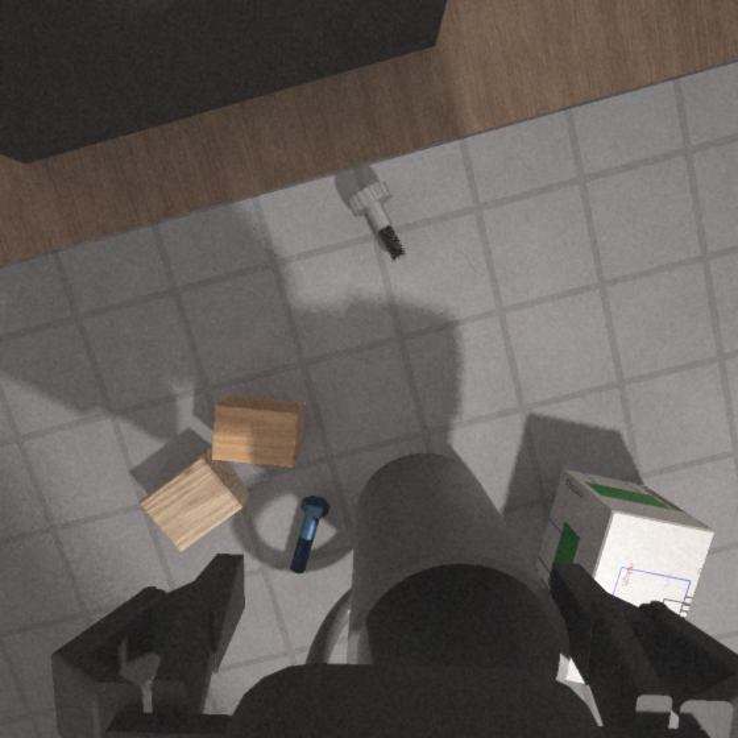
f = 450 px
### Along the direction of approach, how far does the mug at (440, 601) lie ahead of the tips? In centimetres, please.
4.8

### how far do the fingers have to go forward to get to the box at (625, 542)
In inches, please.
0.9

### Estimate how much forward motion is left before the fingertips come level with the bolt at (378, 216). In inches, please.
2.3

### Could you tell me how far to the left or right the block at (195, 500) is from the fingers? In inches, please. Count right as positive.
-3.7

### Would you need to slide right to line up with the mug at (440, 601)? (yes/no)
yes

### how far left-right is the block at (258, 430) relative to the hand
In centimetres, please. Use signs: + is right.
-6.0

